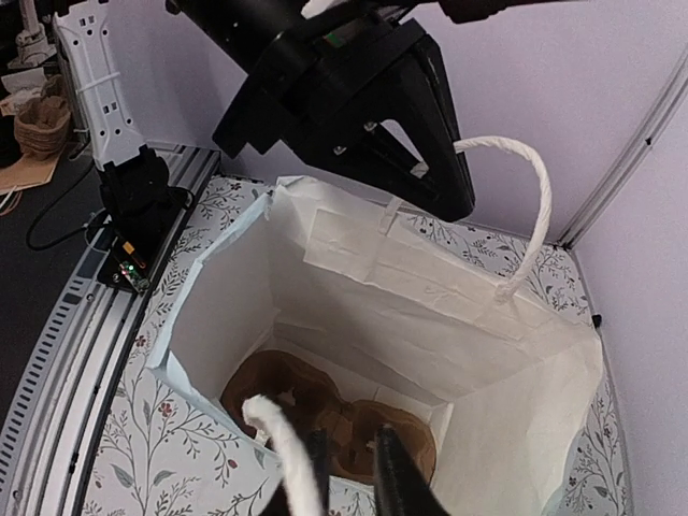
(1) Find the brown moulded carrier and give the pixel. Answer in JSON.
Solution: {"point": [323, 414]}
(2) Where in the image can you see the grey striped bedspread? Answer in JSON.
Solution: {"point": null}
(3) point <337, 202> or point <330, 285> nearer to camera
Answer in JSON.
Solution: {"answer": "point <337, 202>"}
